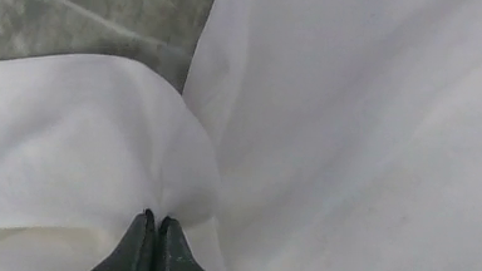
[request] How far left/right must the TCP travel to sit in line with the white cloth at pixel (384,90), in centimetres? Use signs: + is left.
[reply] -7.6
[request] How far is it, along the gripper's heading, from the fingertips to the white cloth at pixel (384,90), in centimetres?
[reply] 4.9
